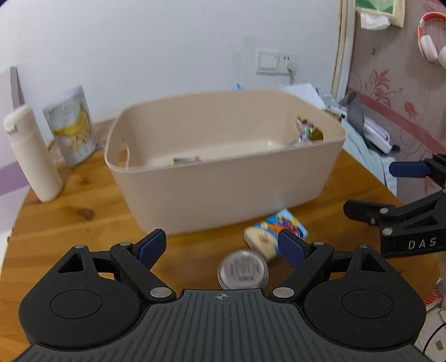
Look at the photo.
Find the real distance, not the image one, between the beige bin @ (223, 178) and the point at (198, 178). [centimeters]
Around 2.3cm, point to point.

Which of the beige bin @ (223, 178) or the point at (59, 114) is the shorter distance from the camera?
The beige bin @ (223, 178) is closer.

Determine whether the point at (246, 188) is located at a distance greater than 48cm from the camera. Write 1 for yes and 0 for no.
0

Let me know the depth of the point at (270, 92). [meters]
Maybe 0.352m.

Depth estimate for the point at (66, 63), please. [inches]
15.5in, roughly.

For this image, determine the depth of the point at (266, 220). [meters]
Roughly 0.245m from the viewpoint.

